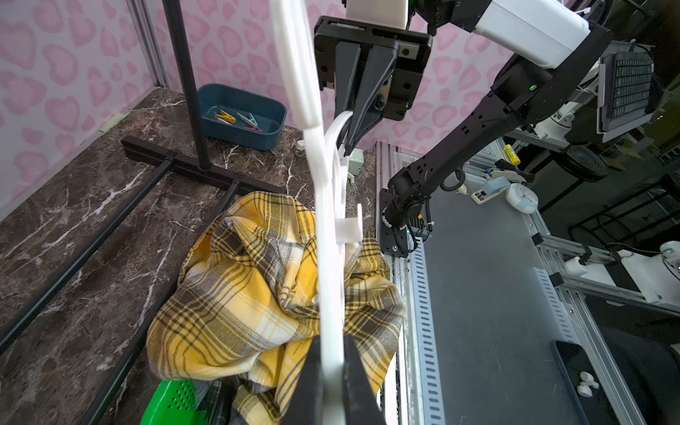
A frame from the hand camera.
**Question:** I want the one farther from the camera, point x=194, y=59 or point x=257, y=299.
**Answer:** point x=194, y=59

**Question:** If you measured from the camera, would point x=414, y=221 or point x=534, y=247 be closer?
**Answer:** point x=414, y=221

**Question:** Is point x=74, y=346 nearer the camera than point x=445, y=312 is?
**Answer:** yep

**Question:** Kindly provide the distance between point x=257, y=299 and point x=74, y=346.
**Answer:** 30.1 cm

